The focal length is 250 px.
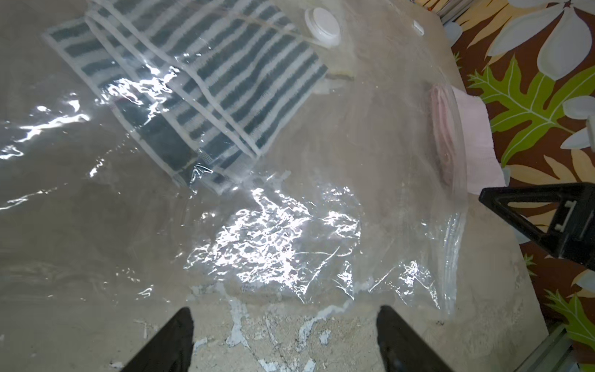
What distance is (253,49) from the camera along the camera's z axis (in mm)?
245

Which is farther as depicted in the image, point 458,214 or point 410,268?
point 458,214

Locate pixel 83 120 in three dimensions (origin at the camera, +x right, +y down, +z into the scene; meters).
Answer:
(-0.178, -0.051, 0.197)

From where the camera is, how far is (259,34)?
0.823ft

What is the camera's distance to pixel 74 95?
0.649 ft

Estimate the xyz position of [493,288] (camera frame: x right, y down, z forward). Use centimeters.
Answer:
(33.9, 16.6, 44.2)

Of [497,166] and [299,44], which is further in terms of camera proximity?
[497,166]

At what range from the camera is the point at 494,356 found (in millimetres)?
396

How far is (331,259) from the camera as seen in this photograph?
28.7 centimetres

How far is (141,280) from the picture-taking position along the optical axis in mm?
191

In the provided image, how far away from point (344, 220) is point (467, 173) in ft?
0.952

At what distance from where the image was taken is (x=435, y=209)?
16.31 inches

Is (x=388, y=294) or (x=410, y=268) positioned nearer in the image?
(x=388, y=294)

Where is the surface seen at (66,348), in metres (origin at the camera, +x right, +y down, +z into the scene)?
(-0.156, 0.102, 0.161)

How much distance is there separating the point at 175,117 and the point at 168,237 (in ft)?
0.324

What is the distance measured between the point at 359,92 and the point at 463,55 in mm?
492

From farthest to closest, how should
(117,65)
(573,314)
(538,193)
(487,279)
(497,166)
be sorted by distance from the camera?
(573,314), (497,166), (487,279), (538,193), (117,65)

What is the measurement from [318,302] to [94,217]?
0.217 meters

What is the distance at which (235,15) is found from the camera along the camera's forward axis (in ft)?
0.798

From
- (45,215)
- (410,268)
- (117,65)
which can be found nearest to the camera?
(45,215)

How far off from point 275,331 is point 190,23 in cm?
28.1

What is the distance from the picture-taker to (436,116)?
0.467 meters

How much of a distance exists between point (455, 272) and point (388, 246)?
0.482 ft
